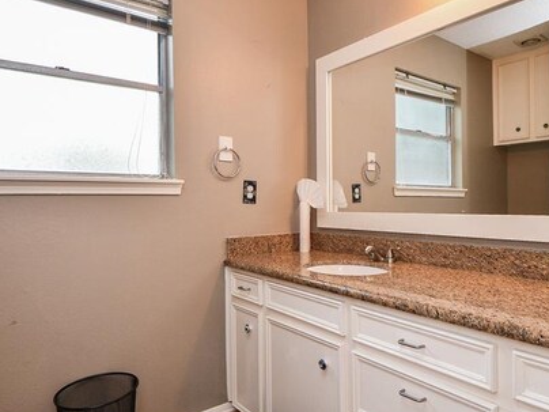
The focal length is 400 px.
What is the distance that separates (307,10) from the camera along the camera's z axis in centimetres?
237

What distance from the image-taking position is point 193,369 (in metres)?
2.04

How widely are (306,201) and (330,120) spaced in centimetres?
47

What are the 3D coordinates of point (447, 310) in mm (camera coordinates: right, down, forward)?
(444, 267, 985)

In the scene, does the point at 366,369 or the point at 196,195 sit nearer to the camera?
the point at 366,369

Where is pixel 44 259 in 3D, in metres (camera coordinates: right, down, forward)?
(-0.89, 0.21, 1.72)

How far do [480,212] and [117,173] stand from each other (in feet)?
5.17

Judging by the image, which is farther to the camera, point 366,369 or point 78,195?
point 78,195

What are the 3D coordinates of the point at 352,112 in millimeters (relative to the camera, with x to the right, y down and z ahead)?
(416, -493, 2079)

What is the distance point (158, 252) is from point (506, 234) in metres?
1.48

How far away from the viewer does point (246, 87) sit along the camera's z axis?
2170 mm

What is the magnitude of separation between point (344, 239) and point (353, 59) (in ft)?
3.06

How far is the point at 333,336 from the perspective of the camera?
139cm

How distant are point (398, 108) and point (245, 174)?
2.81ft

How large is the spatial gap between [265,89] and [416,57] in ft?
2.78

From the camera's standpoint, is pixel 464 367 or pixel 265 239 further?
pixel 265 239

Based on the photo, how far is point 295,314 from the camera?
5.14ft

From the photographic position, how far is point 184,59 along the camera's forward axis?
6.55 feet

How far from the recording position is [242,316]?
1.96 metres

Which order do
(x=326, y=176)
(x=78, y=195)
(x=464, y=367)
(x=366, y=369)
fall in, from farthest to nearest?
(x=326, y=176)
(x=78, y=195)
(x=366, y=369)
(x=464, y=367)

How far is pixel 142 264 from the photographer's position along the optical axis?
6.25 ft

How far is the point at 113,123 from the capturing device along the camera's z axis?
1.95m

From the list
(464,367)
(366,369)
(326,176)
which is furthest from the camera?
(326,176)
